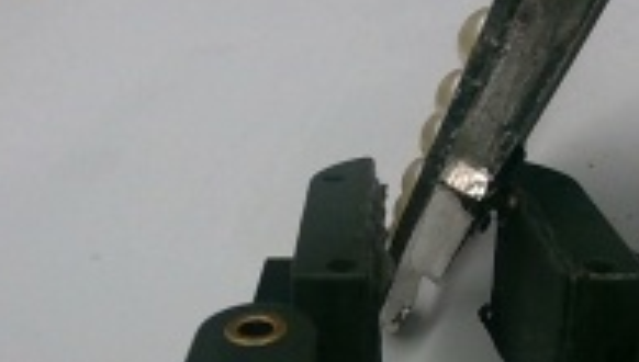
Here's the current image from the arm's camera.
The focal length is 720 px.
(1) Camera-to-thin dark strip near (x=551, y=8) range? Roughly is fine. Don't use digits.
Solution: eight centimetres
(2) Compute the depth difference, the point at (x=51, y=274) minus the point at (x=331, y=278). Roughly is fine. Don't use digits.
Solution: thirteen centimetres
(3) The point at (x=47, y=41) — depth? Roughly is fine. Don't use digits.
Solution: thirty-one centimetres
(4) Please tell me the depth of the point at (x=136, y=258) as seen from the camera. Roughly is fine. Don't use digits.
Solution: twenty-one centimetres
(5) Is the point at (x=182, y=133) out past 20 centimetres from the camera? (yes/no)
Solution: yes
